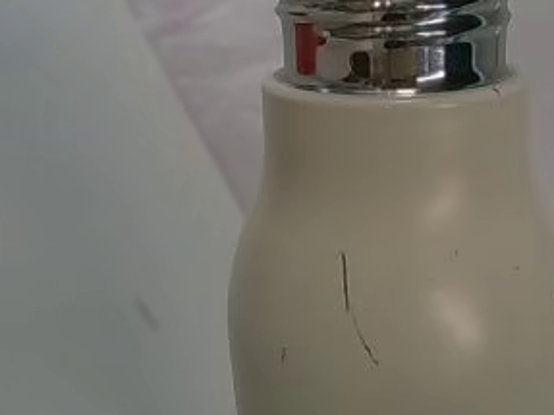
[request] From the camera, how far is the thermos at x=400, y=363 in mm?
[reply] 128 mm
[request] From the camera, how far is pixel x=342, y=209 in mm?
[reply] 128 mm
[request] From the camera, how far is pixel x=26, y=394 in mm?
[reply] 291 mm
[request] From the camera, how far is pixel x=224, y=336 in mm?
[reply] 430 mm
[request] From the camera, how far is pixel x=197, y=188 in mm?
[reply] 510 mm
